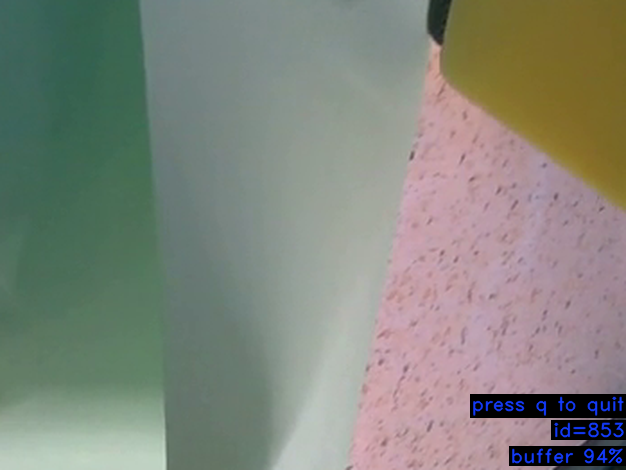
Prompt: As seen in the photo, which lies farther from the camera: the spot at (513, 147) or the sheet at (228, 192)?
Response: the spot at (513, 147)

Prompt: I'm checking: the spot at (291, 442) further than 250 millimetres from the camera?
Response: nope

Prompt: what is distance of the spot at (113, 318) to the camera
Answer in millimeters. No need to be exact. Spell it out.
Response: one hundred twelve millimetres

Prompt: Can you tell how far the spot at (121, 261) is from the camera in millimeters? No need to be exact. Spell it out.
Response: one hundred ten millimetres

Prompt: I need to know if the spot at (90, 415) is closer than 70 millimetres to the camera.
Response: nope

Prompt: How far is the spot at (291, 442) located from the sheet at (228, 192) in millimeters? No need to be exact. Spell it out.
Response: sixty millimetres

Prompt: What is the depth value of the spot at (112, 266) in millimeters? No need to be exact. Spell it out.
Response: one hundred nine millimetres

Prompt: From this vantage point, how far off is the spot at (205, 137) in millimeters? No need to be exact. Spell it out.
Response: one hundred fourteen millimetres

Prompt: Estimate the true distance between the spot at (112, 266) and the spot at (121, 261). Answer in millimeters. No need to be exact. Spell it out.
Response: two millimetres

